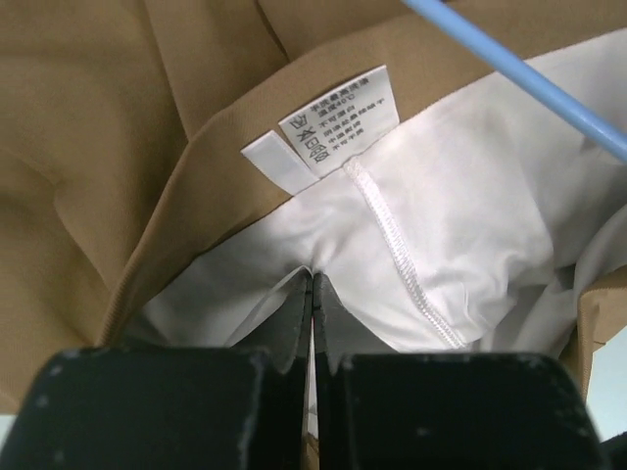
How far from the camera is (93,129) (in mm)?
138

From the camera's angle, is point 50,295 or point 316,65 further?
point 50,295

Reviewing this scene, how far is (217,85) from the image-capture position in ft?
0.44

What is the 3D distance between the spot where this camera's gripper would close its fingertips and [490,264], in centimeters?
7.1

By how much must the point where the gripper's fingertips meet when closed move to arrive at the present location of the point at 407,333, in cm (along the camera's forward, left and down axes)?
(0.6, -3.9, 2.1)

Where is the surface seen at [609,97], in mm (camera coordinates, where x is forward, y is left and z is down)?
(130, -100, -48)

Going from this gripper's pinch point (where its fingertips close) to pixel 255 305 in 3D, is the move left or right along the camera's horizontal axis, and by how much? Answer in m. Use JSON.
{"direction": "left", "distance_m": 0.022}

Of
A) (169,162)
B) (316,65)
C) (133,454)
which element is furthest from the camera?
(169,162)

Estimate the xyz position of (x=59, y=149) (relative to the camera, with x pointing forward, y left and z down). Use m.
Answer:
(0.139, 0.095, -0.033)

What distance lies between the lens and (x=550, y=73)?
12.2 cm

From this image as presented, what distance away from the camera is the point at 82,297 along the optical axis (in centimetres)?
15.0

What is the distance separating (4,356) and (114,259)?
0.05 meters

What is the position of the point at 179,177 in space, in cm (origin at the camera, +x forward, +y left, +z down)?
(9.8, 3.5, -1.5)

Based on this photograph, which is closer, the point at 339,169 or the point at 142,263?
the point at 142,263

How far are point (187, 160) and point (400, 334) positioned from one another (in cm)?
10.7

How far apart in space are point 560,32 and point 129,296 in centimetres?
14.0

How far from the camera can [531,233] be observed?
14.5 centimetres

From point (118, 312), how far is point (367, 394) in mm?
92

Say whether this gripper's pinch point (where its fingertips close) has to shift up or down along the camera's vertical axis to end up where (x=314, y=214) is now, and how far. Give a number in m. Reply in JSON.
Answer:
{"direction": "up", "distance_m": 0.026}

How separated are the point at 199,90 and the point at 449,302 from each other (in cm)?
12.2

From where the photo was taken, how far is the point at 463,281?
0.15m

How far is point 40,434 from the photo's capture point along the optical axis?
30mm

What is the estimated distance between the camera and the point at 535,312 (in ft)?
0.54

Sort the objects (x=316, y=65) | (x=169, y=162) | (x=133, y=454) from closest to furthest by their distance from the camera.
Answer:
(x=133, y=454) → (x=316, y=65) → (x=169, y=162)

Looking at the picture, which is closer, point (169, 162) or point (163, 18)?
point (163, 18)

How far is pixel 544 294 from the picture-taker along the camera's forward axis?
0.16 metres
